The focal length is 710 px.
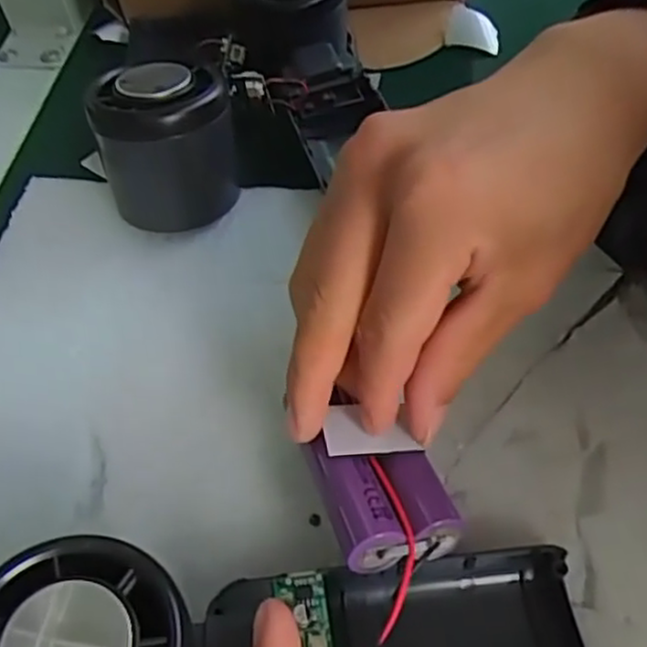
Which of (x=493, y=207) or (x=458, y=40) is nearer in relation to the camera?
(x=493, y=207)

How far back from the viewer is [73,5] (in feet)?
1.29

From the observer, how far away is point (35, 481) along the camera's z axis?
24.7cm

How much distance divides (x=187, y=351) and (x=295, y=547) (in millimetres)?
84

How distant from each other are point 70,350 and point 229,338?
0.202ft

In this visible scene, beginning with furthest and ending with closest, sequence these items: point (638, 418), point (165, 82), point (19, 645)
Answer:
point (165, 82) > point (638, 418) > point (19, 645)

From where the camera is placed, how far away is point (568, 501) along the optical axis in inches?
9.20

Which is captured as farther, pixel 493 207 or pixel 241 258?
pixel 241 258

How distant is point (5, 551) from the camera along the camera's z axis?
23.1 cm

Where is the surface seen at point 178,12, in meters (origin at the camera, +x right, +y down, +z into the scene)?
(-0.081, -0.173, 0.393)

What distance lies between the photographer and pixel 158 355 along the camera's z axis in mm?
268

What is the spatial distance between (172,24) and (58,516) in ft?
0.92

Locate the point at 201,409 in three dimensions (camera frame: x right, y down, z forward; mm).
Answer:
(-44, 31, 257)

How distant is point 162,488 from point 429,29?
11.31 inches

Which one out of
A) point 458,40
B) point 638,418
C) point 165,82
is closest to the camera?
point 638,418

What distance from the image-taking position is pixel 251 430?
252 mm

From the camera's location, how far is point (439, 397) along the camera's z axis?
0.21 m

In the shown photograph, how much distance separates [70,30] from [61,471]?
274mm

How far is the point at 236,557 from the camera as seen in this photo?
230mm

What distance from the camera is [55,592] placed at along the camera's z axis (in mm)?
169

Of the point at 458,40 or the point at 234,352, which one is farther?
the point at 458,40

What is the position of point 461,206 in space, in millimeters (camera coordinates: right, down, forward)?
(33, -28, 171)

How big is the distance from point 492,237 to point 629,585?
0.381ft
